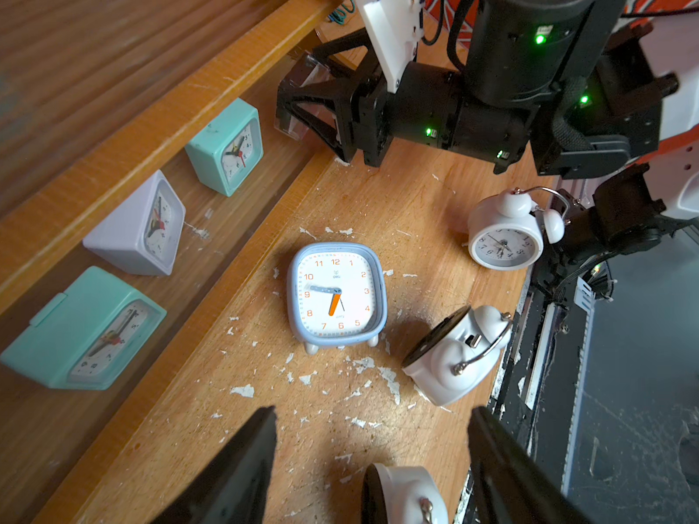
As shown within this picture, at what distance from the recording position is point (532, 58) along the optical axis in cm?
16.1

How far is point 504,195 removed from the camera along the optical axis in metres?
0.303

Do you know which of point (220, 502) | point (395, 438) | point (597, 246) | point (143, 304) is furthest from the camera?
point (597, 246)

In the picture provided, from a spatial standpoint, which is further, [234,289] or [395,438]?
[395,438]

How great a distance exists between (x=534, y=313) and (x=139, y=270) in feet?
1.455

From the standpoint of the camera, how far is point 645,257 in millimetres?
502

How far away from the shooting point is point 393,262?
341mm

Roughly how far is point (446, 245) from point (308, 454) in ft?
0.861

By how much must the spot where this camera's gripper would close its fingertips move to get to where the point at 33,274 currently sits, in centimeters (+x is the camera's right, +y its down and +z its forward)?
(-12.0, -4.4, 1.8)

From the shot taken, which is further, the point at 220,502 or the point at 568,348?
the point at 568,348

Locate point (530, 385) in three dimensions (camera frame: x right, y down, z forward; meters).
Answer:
(0.223, 0.142, 0.350)

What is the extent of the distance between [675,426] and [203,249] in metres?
0.661

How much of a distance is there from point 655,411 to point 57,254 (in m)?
0.646

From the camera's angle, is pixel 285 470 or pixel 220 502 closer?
pixel 220 502

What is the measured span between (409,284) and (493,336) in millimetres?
120

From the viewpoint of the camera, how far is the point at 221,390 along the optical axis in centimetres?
25.6

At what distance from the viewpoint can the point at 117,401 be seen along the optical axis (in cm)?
23.4

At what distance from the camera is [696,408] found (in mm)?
423

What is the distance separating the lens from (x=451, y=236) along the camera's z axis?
1.241 feet

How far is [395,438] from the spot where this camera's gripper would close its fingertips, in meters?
0.221

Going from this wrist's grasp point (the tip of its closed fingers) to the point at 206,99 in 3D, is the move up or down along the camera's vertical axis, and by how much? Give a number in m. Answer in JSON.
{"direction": "up", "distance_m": 0.125}

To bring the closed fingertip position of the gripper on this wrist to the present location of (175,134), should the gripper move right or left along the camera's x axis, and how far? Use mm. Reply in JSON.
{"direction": "left", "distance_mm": 88}

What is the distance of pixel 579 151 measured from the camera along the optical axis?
0.198 m

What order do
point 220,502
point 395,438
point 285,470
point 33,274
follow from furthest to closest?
1. point 395,438
2. point 285,470
3. point 33,274
4. point 220,502

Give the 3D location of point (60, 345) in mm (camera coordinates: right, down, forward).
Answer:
(-156, 42, 172)

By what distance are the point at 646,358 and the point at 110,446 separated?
0.651 meters

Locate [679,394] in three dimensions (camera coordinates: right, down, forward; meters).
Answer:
(0.509, 0.191, 0.423)
